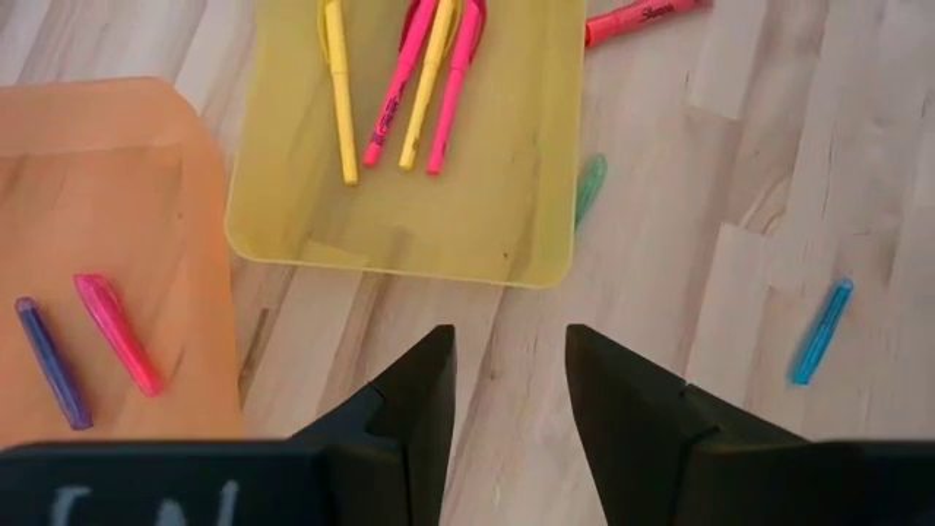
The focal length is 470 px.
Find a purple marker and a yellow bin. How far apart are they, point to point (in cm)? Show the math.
Purple marker: pixel (51, 367), depth ~ 28.0 cm
Yellow bin: pixel (440, 219), depth ~ 32.4 cm
Gap across the image ~ 24.8 cm
Depth gap = 32.4 - 28.0 = 4.4 cm
Total distance = sqrt(gap across the image**2 + depth gap**2) = sqrt(24.8**2 + 4.4**2) = 25.2 cm
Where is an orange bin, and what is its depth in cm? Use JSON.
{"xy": [119, 176], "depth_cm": 30.6}
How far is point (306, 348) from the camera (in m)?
0.306
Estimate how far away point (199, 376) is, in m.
0.296
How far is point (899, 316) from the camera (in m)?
0.351
